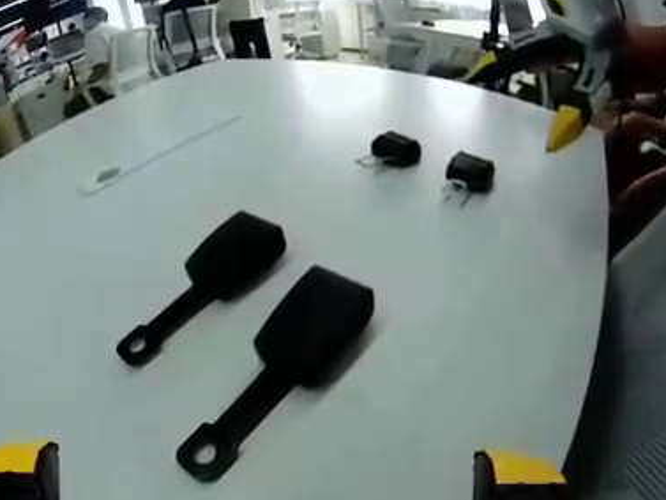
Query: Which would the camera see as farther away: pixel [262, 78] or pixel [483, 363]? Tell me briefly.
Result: Between pixel [262, 78] and pixel [483, 363], the greater distance from the camera belongs to pixel [262, 78].
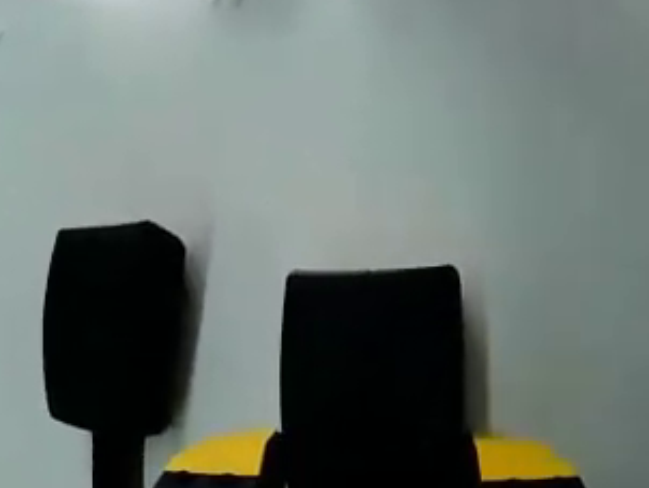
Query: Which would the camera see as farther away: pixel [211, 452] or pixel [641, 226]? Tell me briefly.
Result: Between pixel [211, 452] and pixel [641, 226], the greater distance from the camera belongs to pixel [641, 226].
